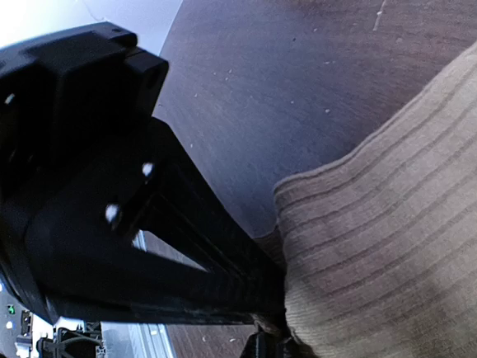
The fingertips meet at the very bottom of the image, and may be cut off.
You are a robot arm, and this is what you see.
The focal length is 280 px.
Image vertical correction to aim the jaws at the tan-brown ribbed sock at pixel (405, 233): Up
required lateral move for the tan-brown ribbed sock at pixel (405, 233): Right
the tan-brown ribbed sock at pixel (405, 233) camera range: 6.6 centimetres
